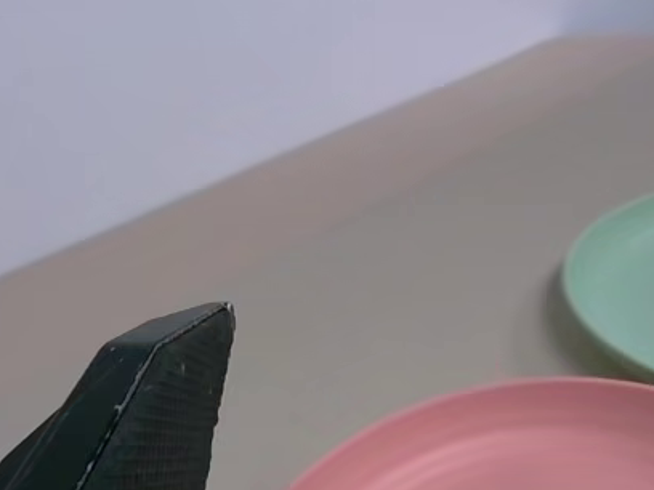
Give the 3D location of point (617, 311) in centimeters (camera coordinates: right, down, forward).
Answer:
(13.1, 3.0, 27.2)

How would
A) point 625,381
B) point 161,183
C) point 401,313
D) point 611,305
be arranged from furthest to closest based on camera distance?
point 161,183 → point 401,313 → point 611,305 → point 625,381

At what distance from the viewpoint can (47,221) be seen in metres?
0.570

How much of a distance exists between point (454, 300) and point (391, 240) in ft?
0.312

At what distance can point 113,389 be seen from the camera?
0.233 feet

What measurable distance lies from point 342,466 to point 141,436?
15.9 centimetres

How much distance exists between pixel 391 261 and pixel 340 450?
7.09 inches

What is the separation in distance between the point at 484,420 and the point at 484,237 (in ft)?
0.571

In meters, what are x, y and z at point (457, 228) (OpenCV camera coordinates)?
(0.085, -0.011, 0.403)

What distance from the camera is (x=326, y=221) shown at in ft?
1.552

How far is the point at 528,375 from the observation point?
0.256 m

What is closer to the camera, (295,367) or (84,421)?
(84,421)

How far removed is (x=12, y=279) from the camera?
538 mm

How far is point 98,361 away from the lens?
0.252 feet

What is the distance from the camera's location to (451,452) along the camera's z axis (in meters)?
0.222

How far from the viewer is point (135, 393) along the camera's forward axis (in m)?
0.070

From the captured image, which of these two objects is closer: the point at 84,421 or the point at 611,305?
the point at 84,421

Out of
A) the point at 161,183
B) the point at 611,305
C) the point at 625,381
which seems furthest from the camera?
the point at 161,183

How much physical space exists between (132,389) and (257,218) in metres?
0.452

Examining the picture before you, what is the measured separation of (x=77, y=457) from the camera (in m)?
0.063

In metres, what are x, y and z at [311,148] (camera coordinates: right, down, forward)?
(-0.014, -0.101, 0.671)

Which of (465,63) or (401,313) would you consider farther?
(465,63)
